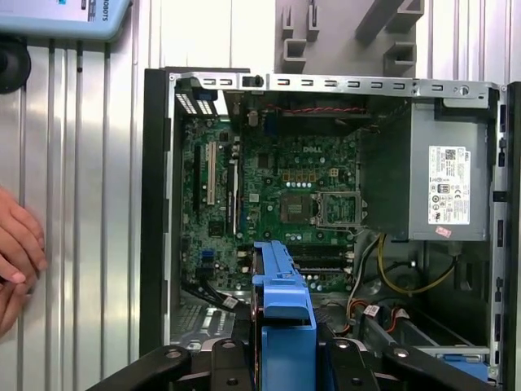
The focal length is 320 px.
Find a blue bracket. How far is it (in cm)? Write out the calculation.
Position in the image: (288, 341)
Edge pixels: (263, 318), (314, 313)
Apparent span = √((314 − 263)² + (318 − 313)²) = 51 px
Actual span ≈ 2.1 cm
Distance from the camera = focal length × actual span / apparent span = 320 × 2.1 / 51 = 13.2 cm
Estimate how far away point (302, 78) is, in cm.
30.0
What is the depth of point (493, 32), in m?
0.48
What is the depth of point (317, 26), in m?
0.45
